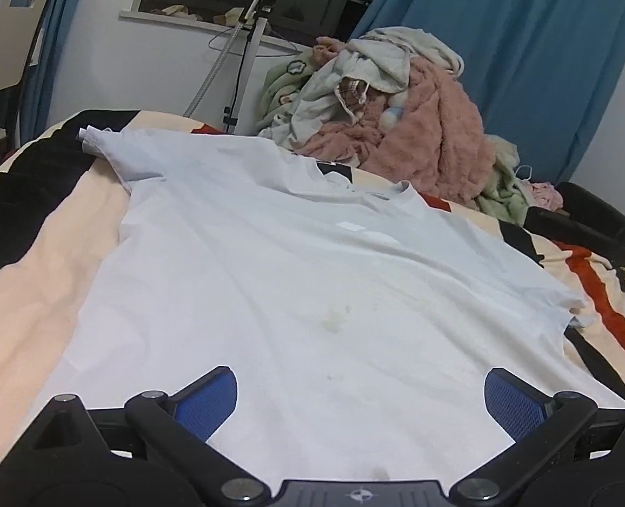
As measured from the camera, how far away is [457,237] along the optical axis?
66.1cm

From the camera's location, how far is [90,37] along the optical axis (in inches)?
58.96

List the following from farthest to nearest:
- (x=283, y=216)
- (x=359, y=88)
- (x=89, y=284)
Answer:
(x=359, y=88), (x=283, y=216), (x=89, y=284)

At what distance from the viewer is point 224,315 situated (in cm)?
33.2

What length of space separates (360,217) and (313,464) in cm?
42.1

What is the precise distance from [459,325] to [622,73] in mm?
2303

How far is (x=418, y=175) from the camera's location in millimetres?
1246

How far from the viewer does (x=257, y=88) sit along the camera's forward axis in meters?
1.643

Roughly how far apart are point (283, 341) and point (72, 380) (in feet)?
0.560

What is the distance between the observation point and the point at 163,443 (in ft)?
0.242

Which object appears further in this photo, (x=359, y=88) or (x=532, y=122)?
(x=532, y=122)

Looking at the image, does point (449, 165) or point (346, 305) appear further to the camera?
point (449, 165)

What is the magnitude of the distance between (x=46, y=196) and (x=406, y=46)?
1.364m

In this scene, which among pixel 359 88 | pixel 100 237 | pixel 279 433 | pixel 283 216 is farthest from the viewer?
pixel 359 88

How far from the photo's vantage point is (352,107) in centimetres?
130.9

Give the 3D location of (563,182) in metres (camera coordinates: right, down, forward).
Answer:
(1.385, -0.419, 1.932)

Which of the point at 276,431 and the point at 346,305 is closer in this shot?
the point at 276,431

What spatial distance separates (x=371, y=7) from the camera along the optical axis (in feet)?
4.979

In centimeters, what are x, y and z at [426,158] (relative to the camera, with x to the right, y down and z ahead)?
(35.4, -30.5, 122.8)

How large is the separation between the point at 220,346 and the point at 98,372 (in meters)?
0.098

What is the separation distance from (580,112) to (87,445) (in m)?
2.488

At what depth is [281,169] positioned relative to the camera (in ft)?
1.999

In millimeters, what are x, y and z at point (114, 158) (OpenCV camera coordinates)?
(-253, -122, 462)
